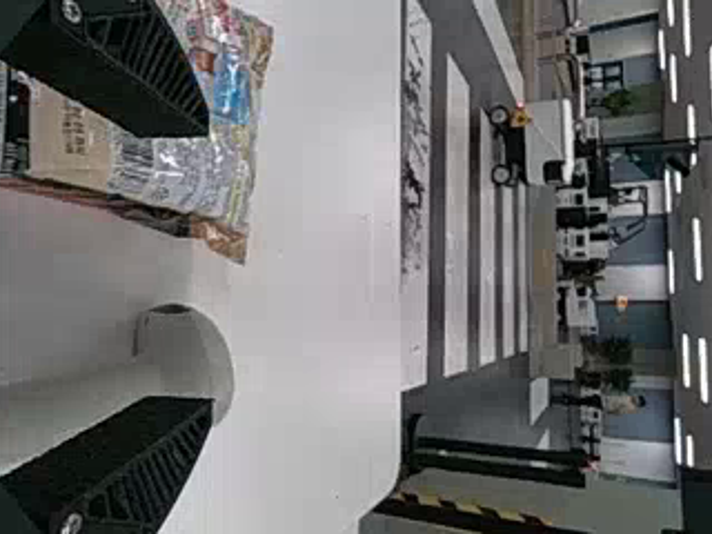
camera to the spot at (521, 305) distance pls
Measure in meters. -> About 5.759 meters.
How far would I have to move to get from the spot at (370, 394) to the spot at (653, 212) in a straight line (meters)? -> About 15.330 meters.
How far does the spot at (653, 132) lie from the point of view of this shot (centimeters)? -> About 1300.7 centimeters.
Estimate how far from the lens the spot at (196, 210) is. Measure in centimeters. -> About 28.1 centimeters.
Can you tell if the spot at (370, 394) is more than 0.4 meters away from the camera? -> Yes.
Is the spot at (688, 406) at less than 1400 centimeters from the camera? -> Yes.
